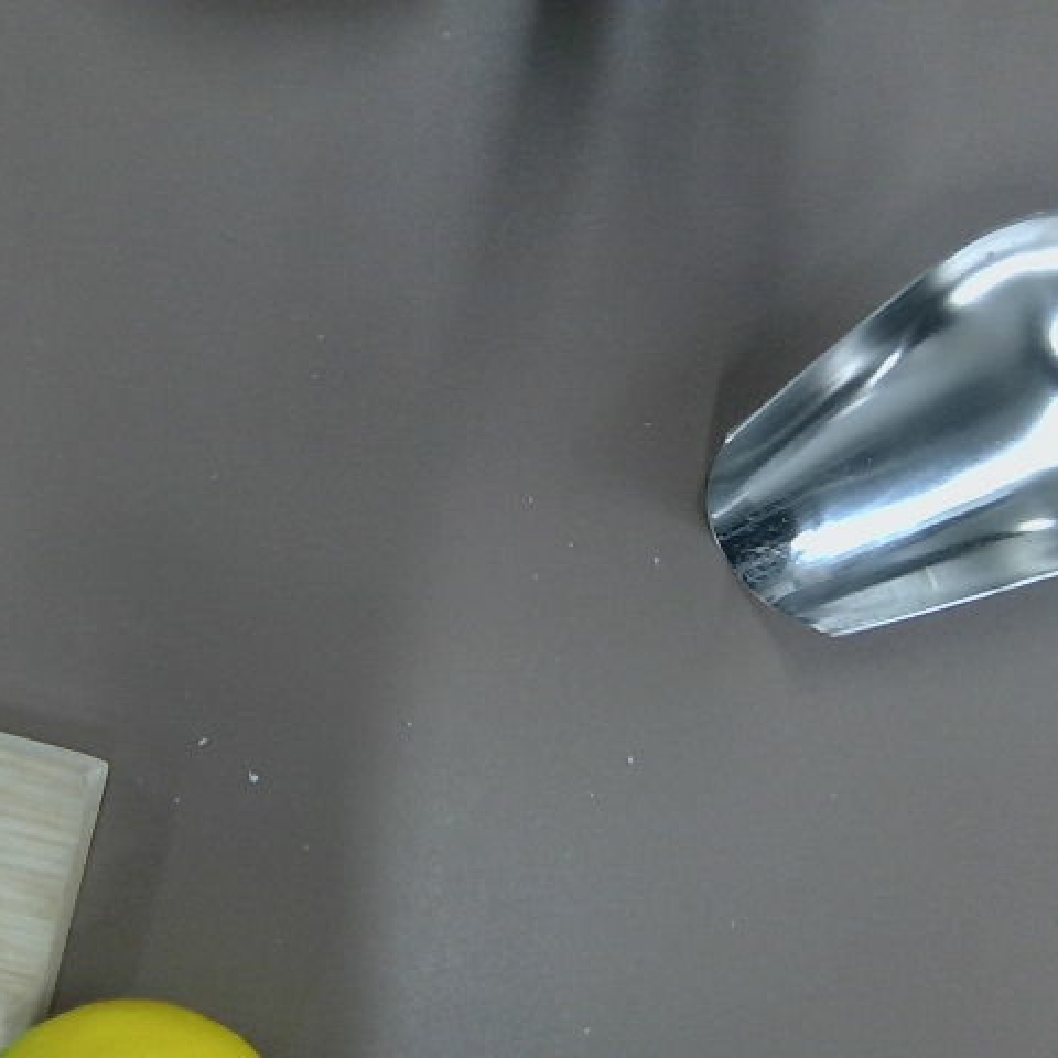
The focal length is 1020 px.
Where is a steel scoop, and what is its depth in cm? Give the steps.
Position in the image: (962, 419)
Edges: (919, 278), (1008, 589)
Apparent span = √((1008 − 919)² + (589 − 278)²) = 323 px
Actual span ≈ 9.6 cm
Distance from the camera = focal length × actual span ÷ apparent span = 1020 × 9.6 ÷ 323 = 30.3 cm
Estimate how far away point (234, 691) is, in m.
0.320
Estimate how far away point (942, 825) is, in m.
0.320
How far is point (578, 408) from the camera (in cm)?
31.9
